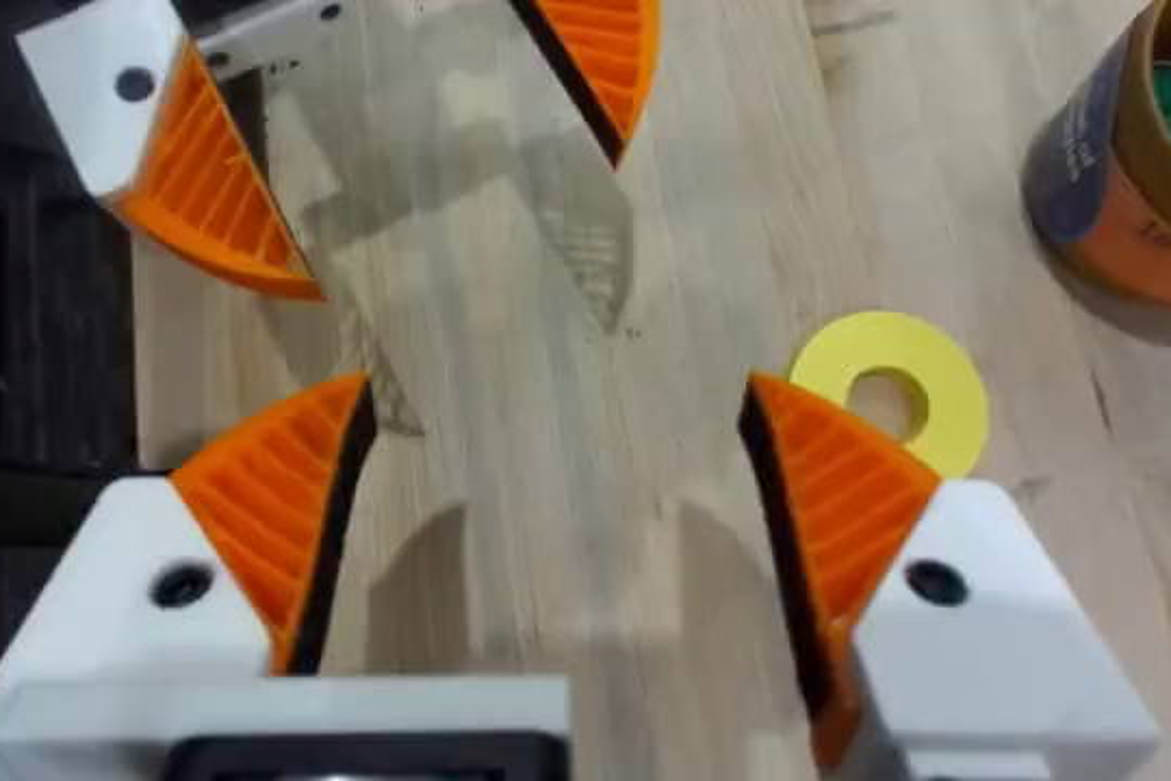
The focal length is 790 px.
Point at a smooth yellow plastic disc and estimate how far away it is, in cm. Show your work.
Location: (868, 343)
Edge pixels: (822, 328), (987, 432)
Apparent span = sqrt((987 - 822)^2 + (432 - 328)^2) = 195 px
True span: about 8.5 cm
Depth = focal length * true span / apparent span = 790 * 8.5 / 195 = 34.4 cm
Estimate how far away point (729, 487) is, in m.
0.365
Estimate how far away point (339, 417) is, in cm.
16.3
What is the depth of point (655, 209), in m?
0.399
